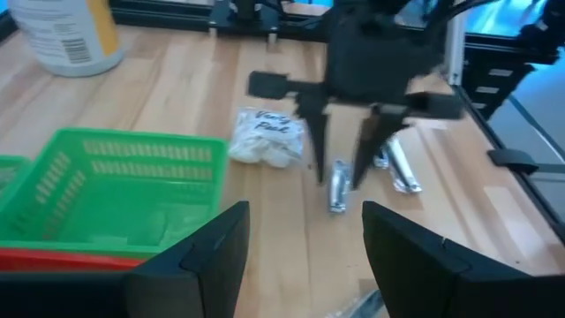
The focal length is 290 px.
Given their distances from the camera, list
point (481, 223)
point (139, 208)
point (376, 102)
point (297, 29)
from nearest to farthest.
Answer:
point (376, 102)
point (139, 208)
point (481, 223)
point (297, 29)

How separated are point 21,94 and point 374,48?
1.409ft

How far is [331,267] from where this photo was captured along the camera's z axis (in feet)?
0.843

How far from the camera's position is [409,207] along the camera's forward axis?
31.0 centimetres

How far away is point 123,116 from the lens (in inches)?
13.93

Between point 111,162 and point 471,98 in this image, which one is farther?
point 471,98

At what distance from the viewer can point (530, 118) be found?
1.929 m

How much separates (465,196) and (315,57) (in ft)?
1.057

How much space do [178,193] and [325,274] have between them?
162 millimetres

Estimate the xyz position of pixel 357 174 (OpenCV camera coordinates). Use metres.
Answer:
(0.070, 0.012, 0.271)

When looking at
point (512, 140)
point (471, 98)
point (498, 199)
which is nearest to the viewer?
point (498, 199)

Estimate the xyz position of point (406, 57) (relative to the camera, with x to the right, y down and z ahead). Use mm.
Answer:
(80, -68, 186)

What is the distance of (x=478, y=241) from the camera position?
0.954ft

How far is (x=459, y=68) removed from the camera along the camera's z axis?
0.498 metres

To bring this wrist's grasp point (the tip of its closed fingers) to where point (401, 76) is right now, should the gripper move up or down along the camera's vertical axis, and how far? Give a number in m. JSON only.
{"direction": "up", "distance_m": 0.077}

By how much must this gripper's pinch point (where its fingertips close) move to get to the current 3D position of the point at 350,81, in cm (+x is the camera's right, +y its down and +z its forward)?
(3.7, -7.7, 9.7)

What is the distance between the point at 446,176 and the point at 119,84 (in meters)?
0.446

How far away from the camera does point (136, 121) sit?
0.351 meters

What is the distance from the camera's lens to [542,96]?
2.135 meters

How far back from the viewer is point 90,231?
0.250 meters

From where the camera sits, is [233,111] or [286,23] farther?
[286,23]

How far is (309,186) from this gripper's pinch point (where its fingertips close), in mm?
205

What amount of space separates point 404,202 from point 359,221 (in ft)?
0.200

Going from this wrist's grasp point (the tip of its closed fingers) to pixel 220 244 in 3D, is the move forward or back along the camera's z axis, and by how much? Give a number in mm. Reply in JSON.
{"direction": "back", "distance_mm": 40}

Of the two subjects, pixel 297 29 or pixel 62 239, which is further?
pixel 297 29

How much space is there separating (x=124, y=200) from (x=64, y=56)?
9.30 inches

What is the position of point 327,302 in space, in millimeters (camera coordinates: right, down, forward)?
(35, 117, 236)
